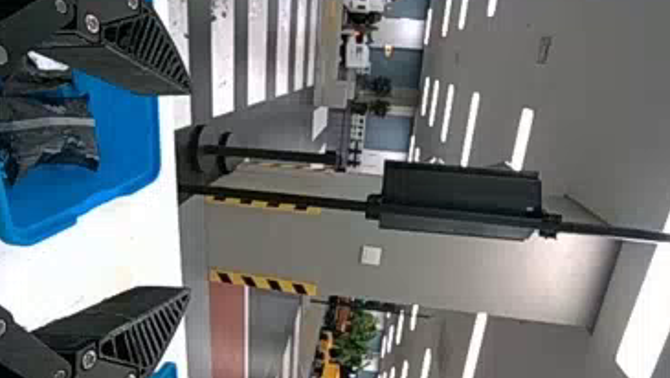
### how far away is pixel 573,189 from the camera in this shot
[m]
3.17

### distance from camera to pixel 590,173, in m?
2.96

### how far is pixel 347,289 from pixel 454,340 in real life
[m]
4.03

### Pixel 351,276 or pixel 454,340: which one is nearer the camera?
pixel 351,276

### Check which of pixel 511,367 and pixel 347,289 is farther from the camera.
pixel 511,367

